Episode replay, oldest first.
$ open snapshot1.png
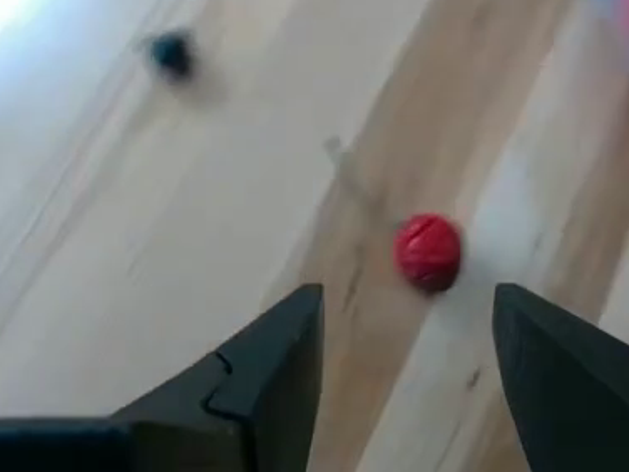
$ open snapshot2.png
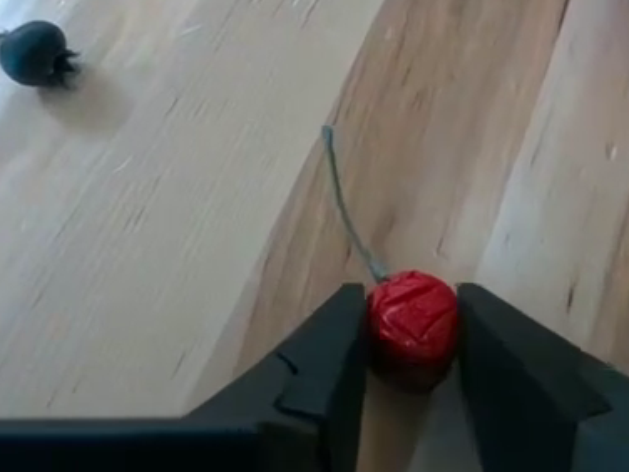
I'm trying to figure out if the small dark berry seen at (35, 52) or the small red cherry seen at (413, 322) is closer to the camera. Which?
The small red cherry.
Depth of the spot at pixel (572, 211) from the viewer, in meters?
About 0.115 metres.
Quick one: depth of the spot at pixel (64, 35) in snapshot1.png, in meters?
About 0.196 metres.
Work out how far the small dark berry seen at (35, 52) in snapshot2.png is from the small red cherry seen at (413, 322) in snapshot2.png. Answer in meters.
About 0.101 metres.
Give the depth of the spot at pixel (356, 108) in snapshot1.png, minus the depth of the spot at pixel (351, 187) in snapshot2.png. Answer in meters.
0.053 metres.
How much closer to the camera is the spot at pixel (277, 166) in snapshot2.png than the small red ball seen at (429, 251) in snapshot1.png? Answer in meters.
0.023 metres.
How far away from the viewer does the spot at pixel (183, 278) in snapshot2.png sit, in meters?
About 0.118 metres.
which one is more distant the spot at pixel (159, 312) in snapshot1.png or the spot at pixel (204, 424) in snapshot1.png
The spot at pixel (159, 312) in snapshot1.png.
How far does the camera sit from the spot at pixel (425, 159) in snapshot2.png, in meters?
About 0.121 metres.
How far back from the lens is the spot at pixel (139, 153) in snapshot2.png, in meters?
About 0.127 metres.
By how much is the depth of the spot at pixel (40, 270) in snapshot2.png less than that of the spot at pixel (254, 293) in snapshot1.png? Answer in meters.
0.041 metres.
